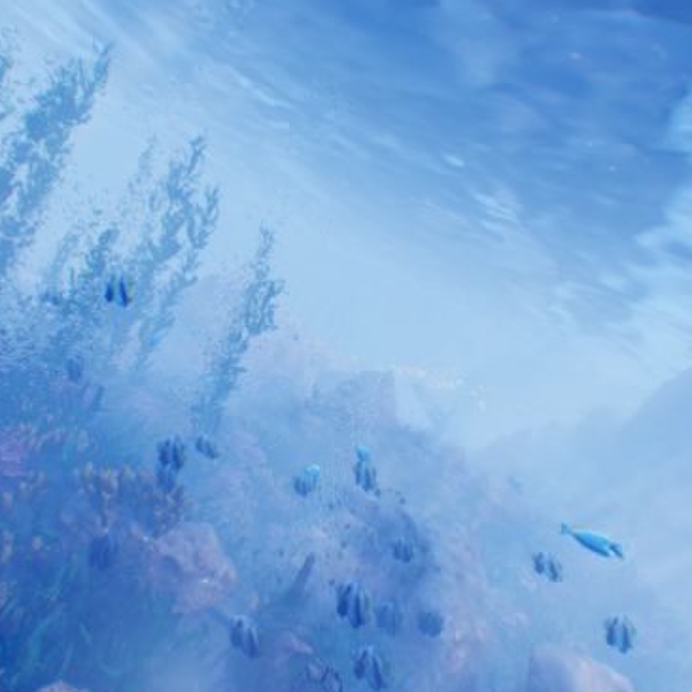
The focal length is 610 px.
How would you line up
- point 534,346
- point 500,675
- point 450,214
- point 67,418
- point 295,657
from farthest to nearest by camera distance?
1. point 534,346
2. point 450,214
3. point 500,675
4. point 67,418
5. point 295,657

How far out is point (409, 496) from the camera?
21.5 meters

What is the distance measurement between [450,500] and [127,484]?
524 inches

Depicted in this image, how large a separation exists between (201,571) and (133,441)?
18.7 feet

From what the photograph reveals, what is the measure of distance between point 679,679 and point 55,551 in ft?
60.2

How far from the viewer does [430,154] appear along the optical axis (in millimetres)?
22645

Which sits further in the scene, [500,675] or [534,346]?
[534,346]

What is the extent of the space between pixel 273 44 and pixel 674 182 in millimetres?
12609

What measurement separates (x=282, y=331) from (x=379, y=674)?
2417 cm

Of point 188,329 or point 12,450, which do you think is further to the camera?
point 188,329

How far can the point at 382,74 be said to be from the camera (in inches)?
705

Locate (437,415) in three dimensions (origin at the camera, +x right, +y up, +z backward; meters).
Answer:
(5.54, -4.28, -37.39)

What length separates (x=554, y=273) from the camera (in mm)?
31048

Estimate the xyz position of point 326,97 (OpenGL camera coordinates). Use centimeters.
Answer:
(-77, 895, -2198)

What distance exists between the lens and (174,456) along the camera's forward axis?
8642 mm

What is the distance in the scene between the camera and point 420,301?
7384 centimetres

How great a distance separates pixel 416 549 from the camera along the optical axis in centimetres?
1385

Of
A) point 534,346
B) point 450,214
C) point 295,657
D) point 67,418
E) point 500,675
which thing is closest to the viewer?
point 295,657

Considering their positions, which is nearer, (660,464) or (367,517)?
(367,517)

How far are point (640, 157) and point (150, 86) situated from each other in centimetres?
2712

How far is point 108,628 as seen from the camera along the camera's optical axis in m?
8.11

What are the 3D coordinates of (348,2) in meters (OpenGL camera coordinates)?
(0.03, 8.34, -14.89)

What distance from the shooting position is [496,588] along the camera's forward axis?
64.1ft
